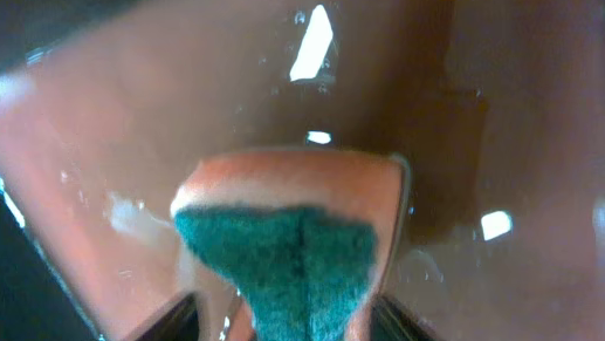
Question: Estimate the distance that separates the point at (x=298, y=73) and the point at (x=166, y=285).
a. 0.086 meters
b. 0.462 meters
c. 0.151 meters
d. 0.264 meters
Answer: a

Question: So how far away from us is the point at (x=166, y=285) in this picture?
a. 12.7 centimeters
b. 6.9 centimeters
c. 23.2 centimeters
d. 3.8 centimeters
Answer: a

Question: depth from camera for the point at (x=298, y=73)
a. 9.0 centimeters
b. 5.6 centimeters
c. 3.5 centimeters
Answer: a

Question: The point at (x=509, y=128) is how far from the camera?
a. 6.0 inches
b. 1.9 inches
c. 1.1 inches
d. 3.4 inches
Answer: d

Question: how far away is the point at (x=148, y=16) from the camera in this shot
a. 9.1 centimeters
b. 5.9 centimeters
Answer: a

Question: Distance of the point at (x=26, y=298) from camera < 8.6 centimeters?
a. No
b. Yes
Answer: a

